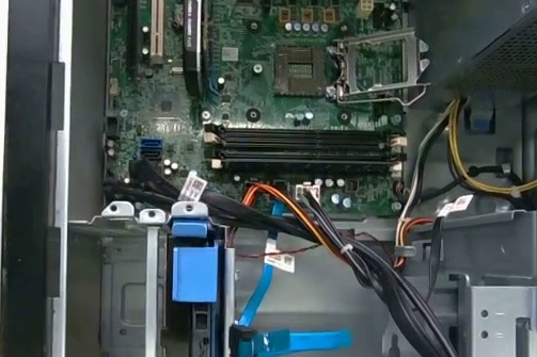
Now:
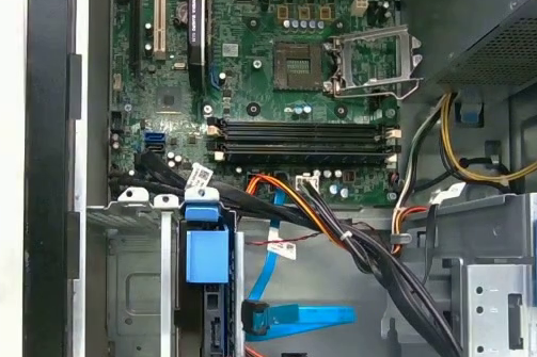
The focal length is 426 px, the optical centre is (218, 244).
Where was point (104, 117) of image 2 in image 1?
[99, 123]
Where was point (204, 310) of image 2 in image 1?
[192, 330]
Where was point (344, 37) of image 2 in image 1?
[348, 41]
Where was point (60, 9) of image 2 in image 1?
[41, 15]
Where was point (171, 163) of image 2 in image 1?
[167, 171]
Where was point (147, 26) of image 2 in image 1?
[145, 29]
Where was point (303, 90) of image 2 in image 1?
[305, 95]
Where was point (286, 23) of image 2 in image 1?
[288, 26]
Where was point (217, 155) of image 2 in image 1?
[214, 162]
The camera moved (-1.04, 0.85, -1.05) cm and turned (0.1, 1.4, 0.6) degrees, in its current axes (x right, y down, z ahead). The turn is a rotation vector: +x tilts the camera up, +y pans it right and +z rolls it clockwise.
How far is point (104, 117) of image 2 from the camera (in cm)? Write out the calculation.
Match in image 1: (99, 123)
Lens distortion: small
Corrected for the turn = (99, 123) rotated by (-0.1, -1.4, -0.6) degrees = (86, 124)
Disparity in x = 86 - 104 = -18 px
Pixels from centre = 86 - 218 = -132 px
Depth = (focal length × move right - pixels from centre × move ahead) / disparity = (426 × (-1.04) - (-132) × (-1.05)) / (-18) = (-443.04 - 138.6) / (-18) = -581.64 / (-18) = 32.3 cm
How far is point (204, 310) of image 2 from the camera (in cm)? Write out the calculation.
Match in image 1: (192, 330)
Lens distortion: small
Corrected for the turn = (192, 330) rotated by (-0.1, -1.4, -0.6) degrees = (182, 331)
Disparity in x = 182 - 204 = -22 px
Pixels from centre = 182 - 218 = -36 px
Depth = (focal length × move right - pixels from centre × move ahead) / disparity = (426 × (-1.04) - (-36) × (-1.05)) / (-22) = (-443.04 - 37.8) / (-22) = -480.84 / (-22) = 21.9 cm
